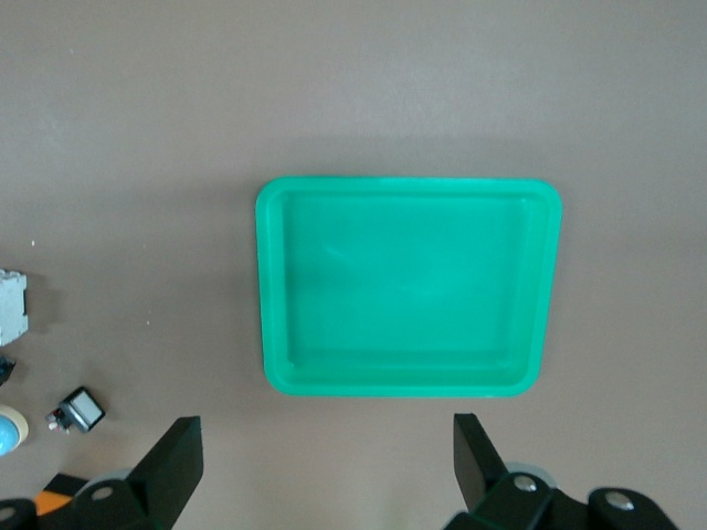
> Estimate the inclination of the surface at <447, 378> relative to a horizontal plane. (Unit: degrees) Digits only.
62
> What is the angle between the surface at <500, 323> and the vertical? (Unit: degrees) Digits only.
90
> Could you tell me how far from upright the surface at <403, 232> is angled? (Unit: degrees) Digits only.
90
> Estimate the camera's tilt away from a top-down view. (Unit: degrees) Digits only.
15
